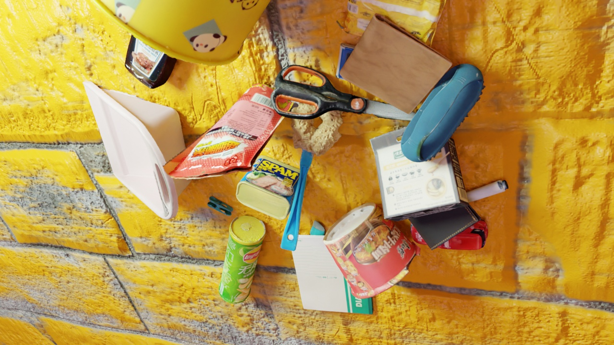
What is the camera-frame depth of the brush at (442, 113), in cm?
57.0
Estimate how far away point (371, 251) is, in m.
0.683
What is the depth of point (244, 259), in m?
0.883
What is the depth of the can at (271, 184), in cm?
76.2
